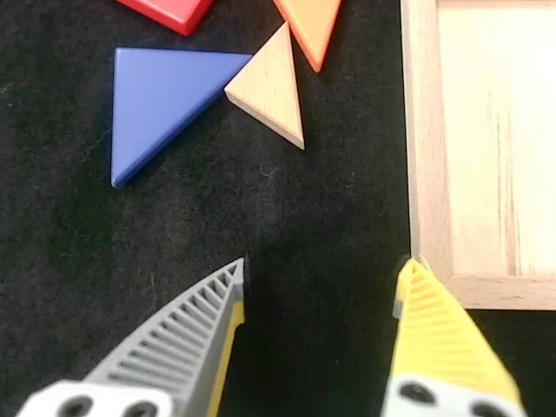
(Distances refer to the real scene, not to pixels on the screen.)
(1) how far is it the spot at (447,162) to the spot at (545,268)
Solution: approx. 4.7 cm
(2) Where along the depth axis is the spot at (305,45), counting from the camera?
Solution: approx. 14.0 cm
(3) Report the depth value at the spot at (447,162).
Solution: approx. 13.7 cm
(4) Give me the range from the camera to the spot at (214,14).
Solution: approx. 14.4 cm
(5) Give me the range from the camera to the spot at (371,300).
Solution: approx. 13.3 cm
